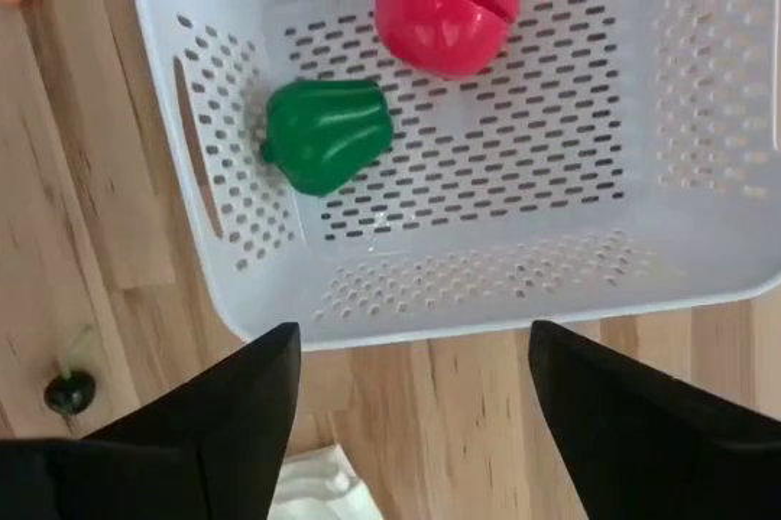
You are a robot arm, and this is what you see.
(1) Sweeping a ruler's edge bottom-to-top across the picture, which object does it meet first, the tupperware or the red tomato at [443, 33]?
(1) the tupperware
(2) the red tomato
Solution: (1)
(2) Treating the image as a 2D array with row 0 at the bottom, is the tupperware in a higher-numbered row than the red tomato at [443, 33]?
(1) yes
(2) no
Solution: (2)
